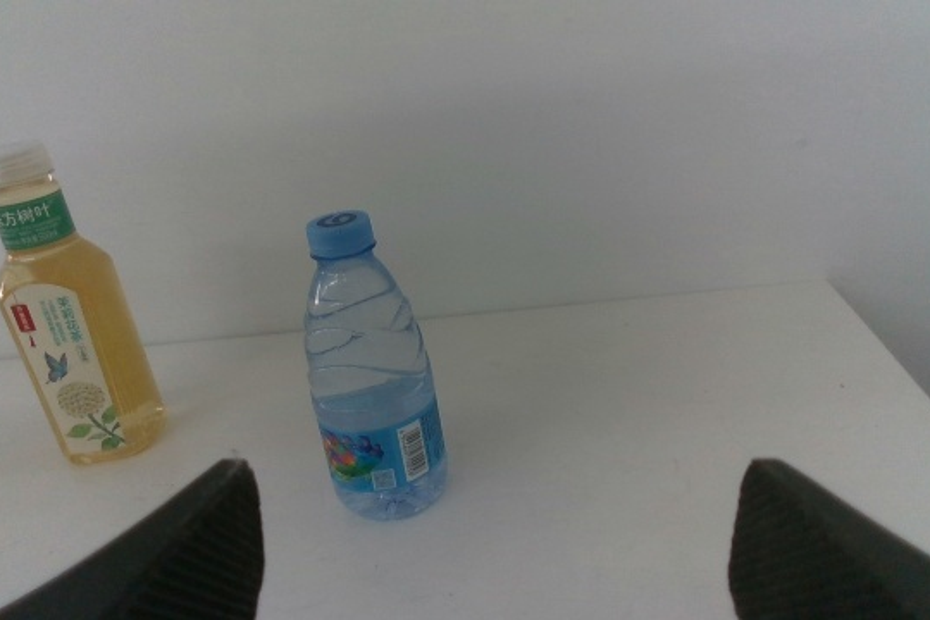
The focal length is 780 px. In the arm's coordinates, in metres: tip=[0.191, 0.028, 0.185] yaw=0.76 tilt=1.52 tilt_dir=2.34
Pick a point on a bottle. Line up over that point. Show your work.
Bottle: at (371, 376)
Spot straight below the gripper: below the picture
Gap right in the picture ≈ -0.061 m
Gap up in the picture ≈ 0.242 m
Picture right, in the arm's axes = (cos(yaw), sin(yaw)) = (cos(0.76), sin(0.76)) = (0.725, 0.689)
Picture up, in the arm's axes = (-sin(yaw), cos(yaw)) = (-0.689, 0.725)
Move = gap right × picture right + gap up × picture up = -0.061 × (0.725, 0.689) + 0.242 × (-0.689, 0.725) = (-0.211, 0.133) m
Target = tip + move = (0.191, 0.028) + (-0.211, 0.133) = (-0.020, 0.161) m
Length of the move = √((-0.211)² + 0.133²) = 0.249 m
Already lined up (within 0.02 m)? 0.249 ≥ 0.02, so no
